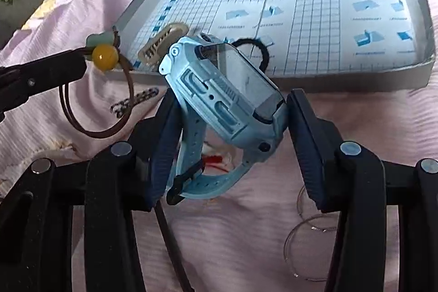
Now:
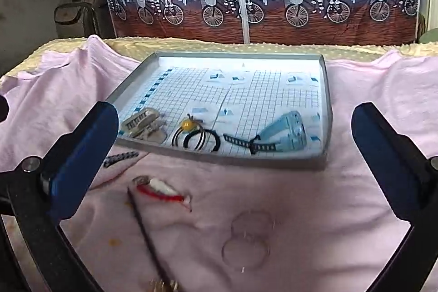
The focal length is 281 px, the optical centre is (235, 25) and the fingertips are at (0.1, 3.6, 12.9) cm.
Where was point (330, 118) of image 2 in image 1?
[420, 5]
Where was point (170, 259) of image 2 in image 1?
[202, 269]
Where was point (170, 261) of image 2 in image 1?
[202, 272]
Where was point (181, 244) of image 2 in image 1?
[221, 241]
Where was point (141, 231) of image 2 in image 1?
[161, 221]
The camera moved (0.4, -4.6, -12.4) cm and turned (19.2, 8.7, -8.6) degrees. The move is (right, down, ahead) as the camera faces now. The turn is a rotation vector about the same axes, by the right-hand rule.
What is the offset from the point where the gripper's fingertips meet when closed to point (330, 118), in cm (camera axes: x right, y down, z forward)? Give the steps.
In image 1: (420, 5)
Lens distortion: too large to triangulate
Depth ≈ 34.2 cm
Right of the camera ≈ 12.6 cm
Down from the camera ≈ 12.4 cm
Offset = (right, down, depth) - fingertips = (12.6, 12.4, 34.2) - (0.1, 3.6, 12.9) = (12.5, 8.8, 21.3) cm
Would the fingertips close on that exact spot? no
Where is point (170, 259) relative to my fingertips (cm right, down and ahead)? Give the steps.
In image 1: (202, 269)
Lens distortion: noticeable, but triangulation still works here
With the camera's turn undone = (202, 269) rotated by (-19.2, -8.7, 8.6) degrees = (59, 522)
Disparity in y = 522 - 259 = 263 px
Pixels from centre = 522 - 25 = 497 px
Depth = (focal length * move down - pixels from centre * move ahead) / disparity = (281 * (-4.6) - 497 * (-12.4)) / 263 = (-1292.6 - (-6162.8)) / 263 = 4870.2 / 263 = 18.5 cm
Right of the camera ≈ -6.0 cm
Down from the camera ≈ 21.7 cm
Offset = (right, down, depth) - fingertips = (-6.0, 21.7, 18.5) - (0.1, 3.6, 12.9) = (-6.1, 18.1, 5.6) cm
Would the fingertips close on that exact spot? no
